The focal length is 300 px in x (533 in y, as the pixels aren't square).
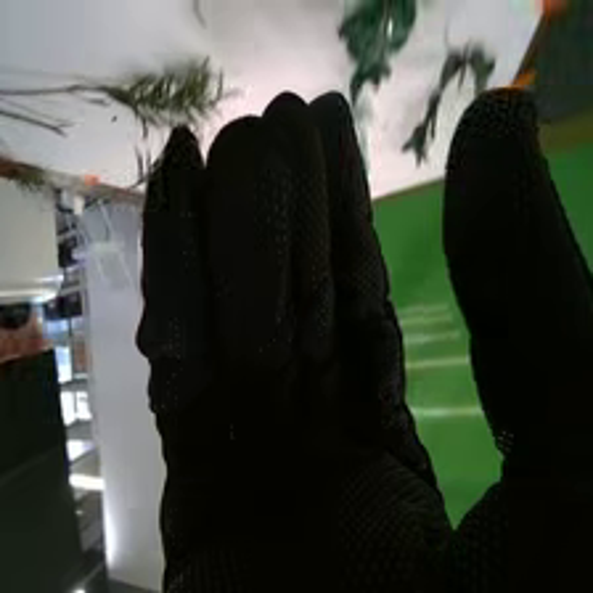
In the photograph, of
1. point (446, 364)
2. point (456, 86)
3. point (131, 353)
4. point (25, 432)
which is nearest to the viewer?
point (456, 86)

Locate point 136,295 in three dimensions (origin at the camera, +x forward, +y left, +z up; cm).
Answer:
(287.4, 157.4, -0.5)

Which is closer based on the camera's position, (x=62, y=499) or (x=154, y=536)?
(x=62, y=499)

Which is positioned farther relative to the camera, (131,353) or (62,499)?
(131,353)

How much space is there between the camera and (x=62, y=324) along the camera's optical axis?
3.92 meters

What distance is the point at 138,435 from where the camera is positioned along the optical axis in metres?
2.94

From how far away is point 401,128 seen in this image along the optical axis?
0.23 meters

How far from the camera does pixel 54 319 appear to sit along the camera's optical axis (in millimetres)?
3957

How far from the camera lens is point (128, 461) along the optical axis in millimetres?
2992

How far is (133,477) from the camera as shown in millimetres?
2984

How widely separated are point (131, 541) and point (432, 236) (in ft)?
10.80

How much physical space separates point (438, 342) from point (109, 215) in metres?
3.02

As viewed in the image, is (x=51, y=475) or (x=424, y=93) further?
(x=51, y=475)

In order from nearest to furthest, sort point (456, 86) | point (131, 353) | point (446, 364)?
point (456, 86), point (446, 364), point (131, 353)

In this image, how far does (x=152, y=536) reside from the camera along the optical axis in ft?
9.69

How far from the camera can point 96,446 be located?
3.16m

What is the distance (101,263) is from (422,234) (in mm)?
3038

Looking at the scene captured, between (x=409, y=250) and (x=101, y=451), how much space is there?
3.27 m

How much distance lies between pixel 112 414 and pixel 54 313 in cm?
174.4

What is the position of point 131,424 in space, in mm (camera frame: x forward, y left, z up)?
(2964, 1679, -734)

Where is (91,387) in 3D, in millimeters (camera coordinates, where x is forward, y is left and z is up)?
(3083, 2163, -548)

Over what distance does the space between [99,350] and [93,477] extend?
108.0 cm

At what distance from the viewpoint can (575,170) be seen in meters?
1.03
